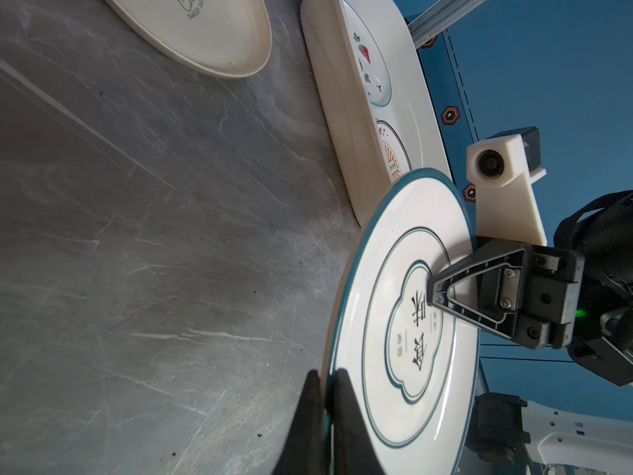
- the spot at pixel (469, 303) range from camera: 20 centimeters
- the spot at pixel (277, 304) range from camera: 30 centimeters
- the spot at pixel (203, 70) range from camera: 26 centimeters
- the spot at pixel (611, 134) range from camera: 50 centimeters
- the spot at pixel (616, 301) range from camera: 22 centimeters
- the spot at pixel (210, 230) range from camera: 26 centimeters
